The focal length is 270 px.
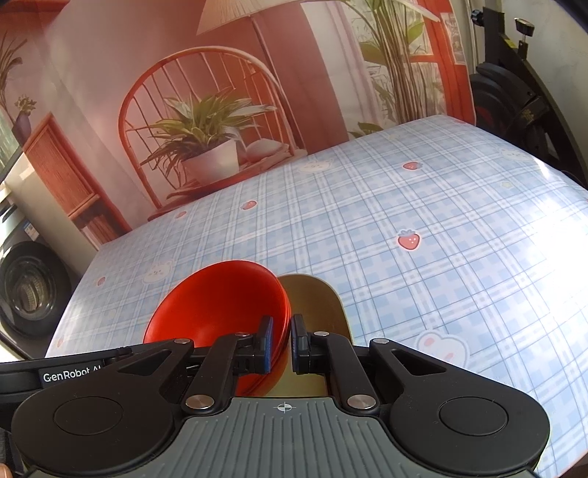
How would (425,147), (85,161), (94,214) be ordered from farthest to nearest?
(94,214)
(85,161)
(425,147)

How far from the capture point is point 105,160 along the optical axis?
592 mm

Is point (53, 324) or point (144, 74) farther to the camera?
point (53, 324)

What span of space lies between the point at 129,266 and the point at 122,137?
1.114ft

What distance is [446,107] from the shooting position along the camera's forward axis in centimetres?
54.3

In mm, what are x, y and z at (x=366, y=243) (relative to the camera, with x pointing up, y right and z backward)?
(15, 95, -298)

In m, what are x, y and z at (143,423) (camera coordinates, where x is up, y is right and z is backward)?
(-0.035, -0.029, -0.045)

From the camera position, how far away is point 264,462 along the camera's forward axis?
0.130 ft

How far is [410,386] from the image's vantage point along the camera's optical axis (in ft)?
0.192

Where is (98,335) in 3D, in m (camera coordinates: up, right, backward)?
(-0.129, -0.304, -0.371)

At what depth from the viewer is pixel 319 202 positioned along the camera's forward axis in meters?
0.390

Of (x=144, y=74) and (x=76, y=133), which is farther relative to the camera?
(x=76, y=133)

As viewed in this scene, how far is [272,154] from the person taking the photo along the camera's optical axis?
2.130 feet

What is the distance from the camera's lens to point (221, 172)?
65.8 centimetres

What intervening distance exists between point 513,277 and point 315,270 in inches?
8.37

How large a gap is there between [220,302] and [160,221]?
0.467 m

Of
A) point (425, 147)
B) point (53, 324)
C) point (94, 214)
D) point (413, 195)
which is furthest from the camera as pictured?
point (53, 324)

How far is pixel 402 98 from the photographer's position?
551 mm

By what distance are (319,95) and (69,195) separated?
75.7 centimetres

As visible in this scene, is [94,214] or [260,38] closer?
[260,38]

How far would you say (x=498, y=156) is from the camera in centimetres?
30.6

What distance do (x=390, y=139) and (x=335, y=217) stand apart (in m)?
0.238

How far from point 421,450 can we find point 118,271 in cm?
58.5
